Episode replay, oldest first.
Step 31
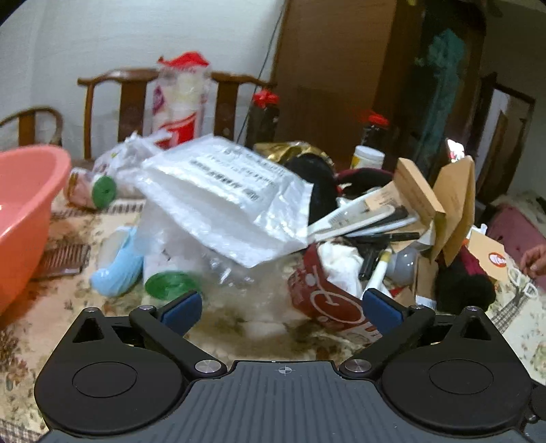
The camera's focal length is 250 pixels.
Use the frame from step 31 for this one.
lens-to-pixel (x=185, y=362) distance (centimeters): 6.1
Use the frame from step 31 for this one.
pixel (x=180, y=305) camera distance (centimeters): 11.0
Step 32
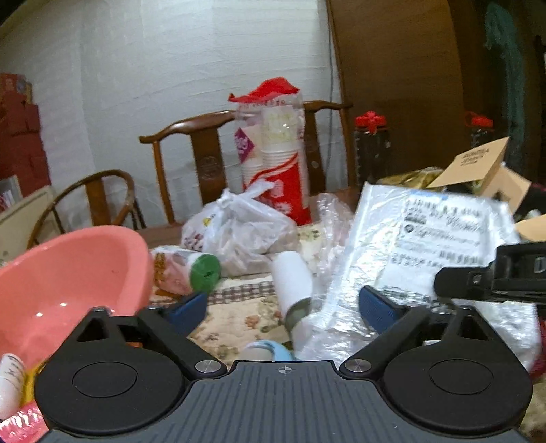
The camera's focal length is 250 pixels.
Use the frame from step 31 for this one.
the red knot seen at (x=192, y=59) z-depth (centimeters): 37.0
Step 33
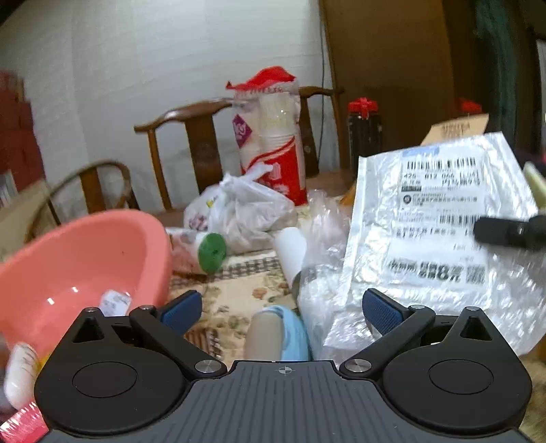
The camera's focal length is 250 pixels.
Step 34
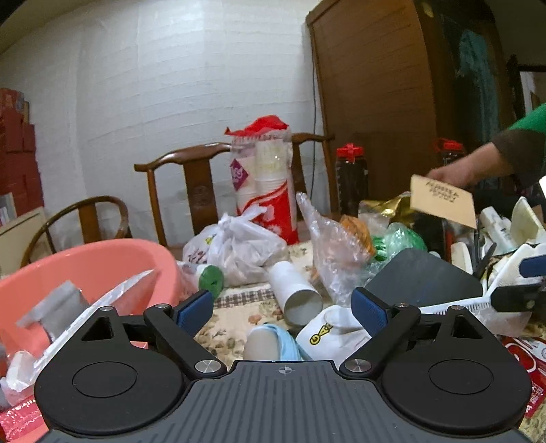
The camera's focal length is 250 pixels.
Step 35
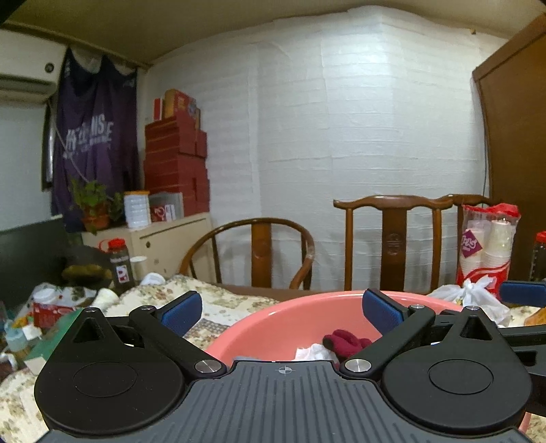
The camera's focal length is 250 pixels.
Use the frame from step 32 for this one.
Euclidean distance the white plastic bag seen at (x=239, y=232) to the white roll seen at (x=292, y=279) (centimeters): 13.0
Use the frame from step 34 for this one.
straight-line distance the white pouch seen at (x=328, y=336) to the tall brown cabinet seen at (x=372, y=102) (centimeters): 107.8
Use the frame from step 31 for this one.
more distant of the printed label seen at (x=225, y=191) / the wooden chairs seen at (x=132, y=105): wooden chairs
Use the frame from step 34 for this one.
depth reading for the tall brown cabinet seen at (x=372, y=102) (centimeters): 97.1
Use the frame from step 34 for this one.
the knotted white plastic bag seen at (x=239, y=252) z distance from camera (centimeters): 36.3
